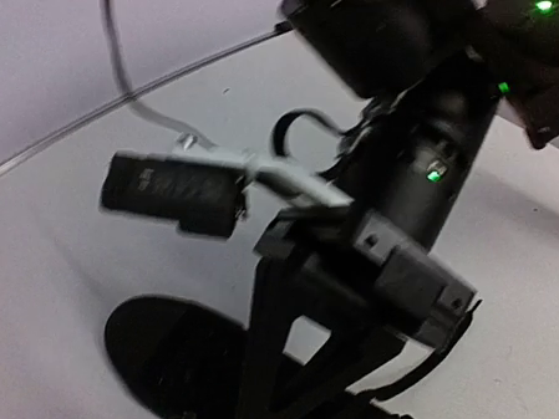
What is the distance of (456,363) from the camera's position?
309 mm

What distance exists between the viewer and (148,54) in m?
0.602

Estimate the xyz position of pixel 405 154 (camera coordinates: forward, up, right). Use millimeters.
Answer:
(173, 23, 53)

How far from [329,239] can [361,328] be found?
1.64 inches

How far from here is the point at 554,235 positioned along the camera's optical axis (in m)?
0.413

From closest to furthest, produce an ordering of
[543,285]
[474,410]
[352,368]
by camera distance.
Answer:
[352,368]
[474,410]
[543,285]

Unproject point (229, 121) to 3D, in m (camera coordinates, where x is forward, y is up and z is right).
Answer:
(0.535, 0.113, -0.064)

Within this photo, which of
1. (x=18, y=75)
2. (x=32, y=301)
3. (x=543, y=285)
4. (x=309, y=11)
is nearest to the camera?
(x=309, y=11)

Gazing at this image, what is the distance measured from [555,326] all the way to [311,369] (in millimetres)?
288

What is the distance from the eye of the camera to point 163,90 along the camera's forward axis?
58.7 centimetres

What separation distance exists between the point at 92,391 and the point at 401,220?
0.262m

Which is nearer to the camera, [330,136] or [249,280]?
[249,280]

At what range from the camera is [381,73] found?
0.526 ft

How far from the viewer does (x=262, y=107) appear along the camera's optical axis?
558 millimetres

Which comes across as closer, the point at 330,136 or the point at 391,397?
the point at 391,397

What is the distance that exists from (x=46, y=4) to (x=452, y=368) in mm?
591

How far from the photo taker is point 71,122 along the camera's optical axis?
1.790 feet

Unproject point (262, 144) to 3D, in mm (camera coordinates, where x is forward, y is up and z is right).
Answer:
(502, 77, -21)

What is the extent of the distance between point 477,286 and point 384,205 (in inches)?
9.94

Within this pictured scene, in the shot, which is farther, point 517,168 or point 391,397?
point 517,168

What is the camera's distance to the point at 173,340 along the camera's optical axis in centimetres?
27.2

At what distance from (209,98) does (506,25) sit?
46.8 centimetres

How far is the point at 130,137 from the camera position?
0.505 m
